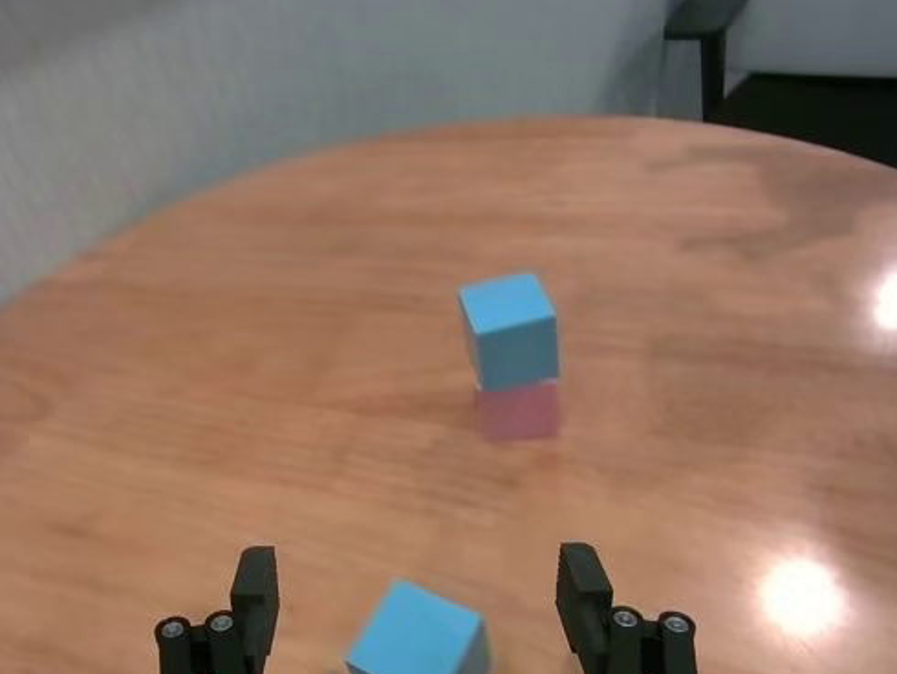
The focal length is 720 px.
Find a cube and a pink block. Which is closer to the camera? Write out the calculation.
Cube: at (420, 647), depth ≈ 20.2 cm
Pink block: at (520, 413), depth ≈ 28.3 cm
Depths: 20.2 < 28.3
Closer: cube
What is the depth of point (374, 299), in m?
0.388
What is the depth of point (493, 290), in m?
0.273
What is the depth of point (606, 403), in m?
0.299
